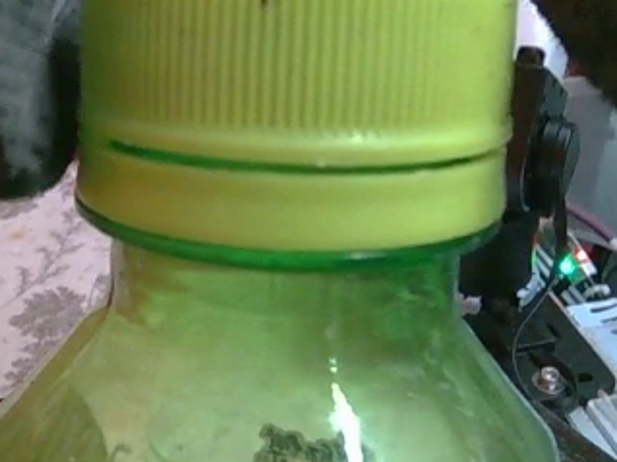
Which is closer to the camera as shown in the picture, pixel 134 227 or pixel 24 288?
pixel 134 227

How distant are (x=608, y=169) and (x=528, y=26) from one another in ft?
0.889

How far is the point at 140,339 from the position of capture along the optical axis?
6.8 cm

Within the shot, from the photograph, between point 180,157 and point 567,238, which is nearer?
point 180,157

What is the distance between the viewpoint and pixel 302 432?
65 mm

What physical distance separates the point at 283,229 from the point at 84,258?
1.593 ft

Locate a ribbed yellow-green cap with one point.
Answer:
(294, 86)

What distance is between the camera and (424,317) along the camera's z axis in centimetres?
7.0

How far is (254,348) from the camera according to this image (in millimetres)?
65

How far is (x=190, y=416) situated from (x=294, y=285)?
0.048 ft

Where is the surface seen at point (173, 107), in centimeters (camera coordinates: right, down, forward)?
(-1.1, -1.0, 5.9)

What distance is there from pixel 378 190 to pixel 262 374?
19 mm

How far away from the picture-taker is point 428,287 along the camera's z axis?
7.0 centimetres

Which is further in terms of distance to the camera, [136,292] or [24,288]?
[24,288]

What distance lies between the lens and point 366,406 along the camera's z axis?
0.067 metres

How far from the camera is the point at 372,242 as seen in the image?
6.2 cm

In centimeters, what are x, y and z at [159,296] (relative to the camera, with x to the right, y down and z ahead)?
(-1.3, 0.6, 6.6)

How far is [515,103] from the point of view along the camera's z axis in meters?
0.362
